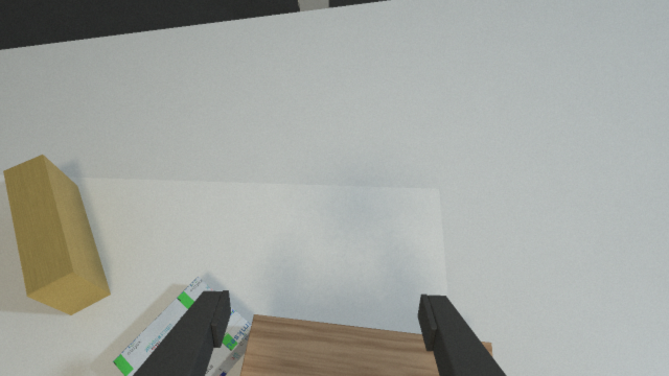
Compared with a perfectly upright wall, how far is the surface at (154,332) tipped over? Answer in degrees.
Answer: 90
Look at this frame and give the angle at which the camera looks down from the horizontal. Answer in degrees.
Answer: 58
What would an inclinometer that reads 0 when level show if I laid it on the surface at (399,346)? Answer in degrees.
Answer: 0
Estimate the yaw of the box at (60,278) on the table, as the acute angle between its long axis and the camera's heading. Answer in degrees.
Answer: 27
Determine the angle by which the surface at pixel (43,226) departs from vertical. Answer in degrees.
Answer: 90
